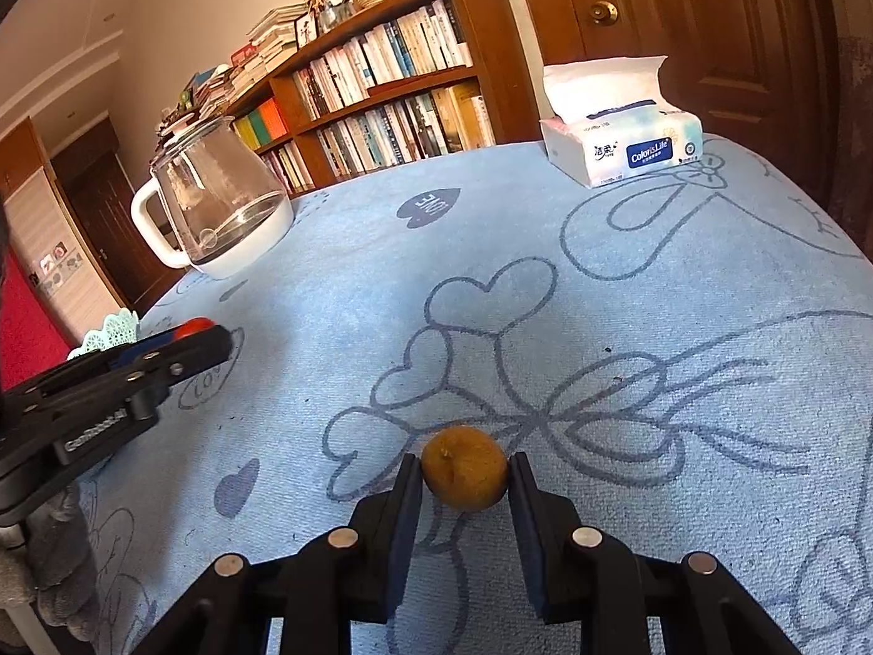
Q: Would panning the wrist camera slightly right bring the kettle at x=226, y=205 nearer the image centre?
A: no
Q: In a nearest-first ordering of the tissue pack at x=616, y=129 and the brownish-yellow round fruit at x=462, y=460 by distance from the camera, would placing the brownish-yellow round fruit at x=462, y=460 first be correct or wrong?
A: correct
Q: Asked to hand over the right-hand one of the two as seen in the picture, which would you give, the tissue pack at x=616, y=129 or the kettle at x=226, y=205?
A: the tissue pack
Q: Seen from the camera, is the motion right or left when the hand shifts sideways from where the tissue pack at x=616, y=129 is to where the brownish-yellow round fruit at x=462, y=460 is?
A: left
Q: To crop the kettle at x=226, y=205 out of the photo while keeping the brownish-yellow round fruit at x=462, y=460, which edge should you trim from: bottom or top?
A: top
